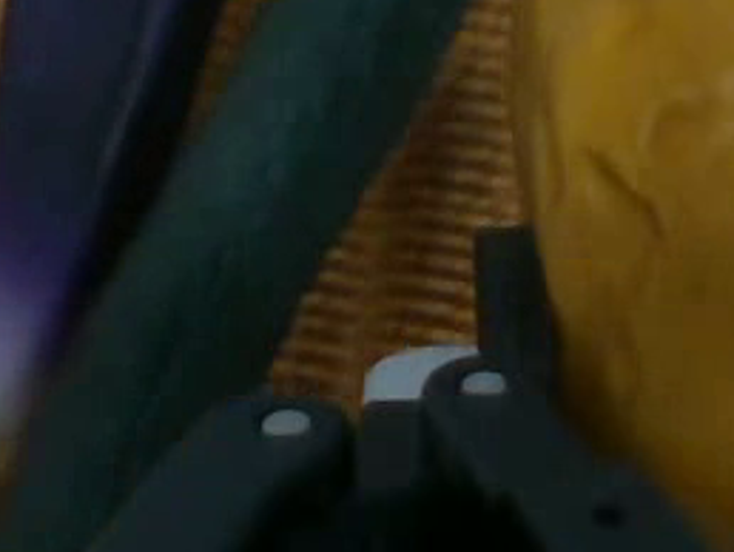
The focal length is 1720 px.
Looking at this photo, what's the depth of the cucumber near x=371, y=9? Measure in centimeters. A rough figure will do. It's roughly 34 cm from the lens.
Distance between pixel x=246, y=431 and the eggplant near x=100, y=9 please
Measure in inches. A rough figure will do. That's roughly 9 in.
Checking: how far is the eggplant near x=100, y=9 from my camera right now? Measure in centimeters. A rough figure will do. Somewhere near 37 cm.
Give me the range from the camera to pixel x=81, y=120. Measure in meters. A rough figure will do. Looks like 0.36 m.
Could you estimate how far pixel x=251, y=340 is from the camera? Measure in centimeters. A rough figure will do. Close to 33 cm.
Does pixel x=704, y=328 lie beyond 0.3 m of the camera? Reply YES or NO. NO
